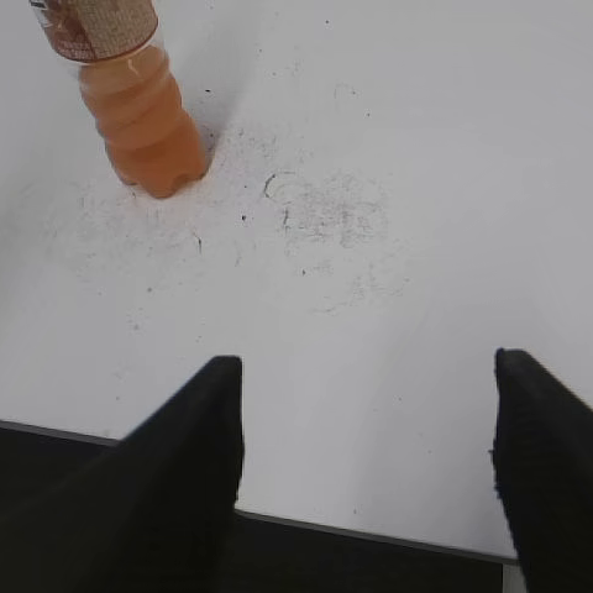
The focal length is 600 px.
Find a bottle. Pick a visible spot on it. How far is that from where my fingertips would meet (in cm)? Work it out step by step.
Where the fingertips would meet: at (370, 400), depth ≈ 12.1 cm
Bottle: at (108, 37), depth ≈ 30.2 cm
Ahead = object depth - fingertip depth = 30.2 - 12.1 = 18.1 cm
Right of the fingertips ≈ -13.1 cm
Down from the fingertips ≈ -14.2 cm
Distance = √(ahead² + right² + down²) = √(18.1² + (-13.1)² + (-14.2)²) = 26.5 cm
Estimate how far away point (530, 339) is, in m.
0.360
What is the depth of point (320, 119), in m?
0.464
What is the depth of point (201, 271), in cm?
38.8
